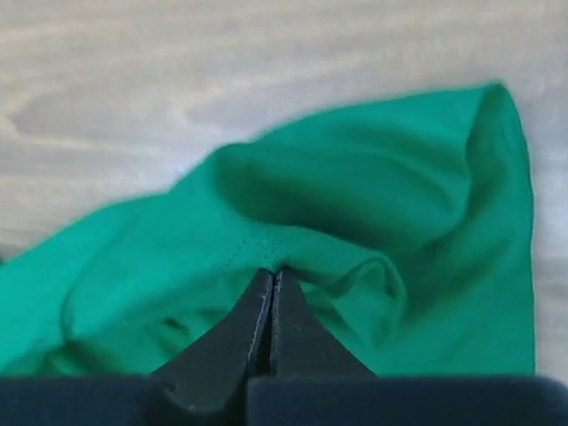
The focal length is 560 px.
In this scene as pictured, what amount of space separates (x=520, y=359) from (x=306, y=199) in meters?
0.100

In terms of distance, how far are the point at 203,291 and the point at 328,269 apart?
0.197ft

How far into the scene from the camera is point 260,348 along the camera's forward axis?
96 mm

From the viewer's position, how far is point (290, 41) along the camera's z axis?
0.794ft

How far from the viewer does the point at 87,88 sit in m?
0.282

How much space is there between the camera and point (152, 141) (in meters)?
0.268

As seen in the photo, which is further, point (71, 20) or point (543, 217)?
point (71, 20)

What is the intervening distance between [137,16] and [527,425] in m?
0.276

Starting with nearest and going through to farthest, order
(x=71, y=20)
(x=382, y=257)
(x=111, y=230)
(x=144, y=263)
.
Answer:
(x=382, y=257), (x=144, y=263), (x=111, y=230), (x=71, y=20)

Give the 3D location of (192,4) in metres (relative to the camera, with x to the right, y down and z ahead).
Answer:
(-0.043, -0.097, 0.259)

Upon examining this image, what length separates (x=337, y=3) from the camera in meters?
0.234

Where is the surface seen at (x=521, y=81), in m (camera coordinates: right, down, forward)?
(0.090, -0.050, 0.208)

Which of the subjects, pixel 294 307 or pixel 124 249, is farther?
pixel 124 249

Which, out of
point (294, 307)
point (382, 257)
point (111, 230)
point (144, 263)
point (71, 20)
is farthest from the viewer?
point (71, 20)

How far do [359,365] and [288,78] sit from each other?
180 millimetres

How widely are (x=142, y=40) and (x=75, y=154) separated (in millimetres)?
67

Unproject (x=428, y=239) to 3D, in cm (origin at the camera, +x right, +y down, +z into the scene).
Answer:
(5.3, 1.0, 20.5)

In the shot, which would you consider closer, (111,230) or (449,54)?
(449,54)

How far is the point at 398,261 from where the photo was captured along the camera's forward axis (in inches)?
8.30

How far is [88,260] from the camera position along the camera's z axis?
26.1cm

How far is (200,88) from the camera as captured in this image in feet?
0.847

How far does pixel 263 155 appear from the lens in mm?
224

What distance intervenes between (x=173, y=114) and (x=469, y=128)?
135 mm
